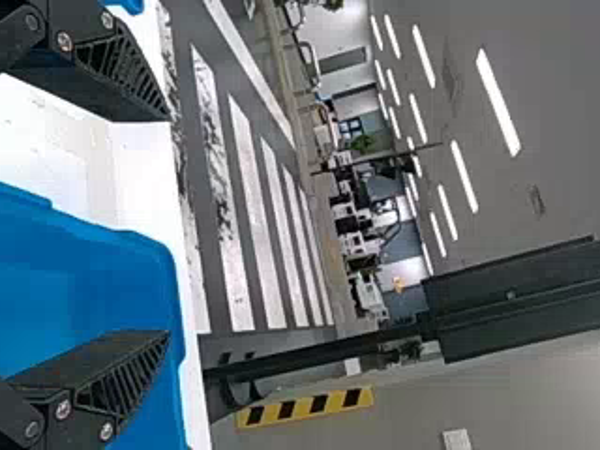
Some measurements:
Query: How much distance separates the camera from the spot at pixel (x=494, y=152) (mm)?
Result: I'd estimate 4991mm.
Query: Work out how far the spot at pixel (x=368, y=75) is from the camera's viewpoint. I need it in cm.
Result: About 804.5cm.
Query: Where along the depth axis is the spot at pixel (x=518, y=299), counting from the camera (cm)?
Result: Maybe 146.7cm.
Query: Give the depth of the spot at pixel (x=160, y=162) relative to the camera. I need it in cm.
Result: Maybe 62.8cm.
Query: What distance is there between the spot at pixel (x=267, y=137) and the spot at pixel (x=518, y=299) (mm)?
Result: Estimated: 4115mm.
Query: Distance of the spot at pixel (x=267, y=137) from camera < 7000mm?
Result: yes
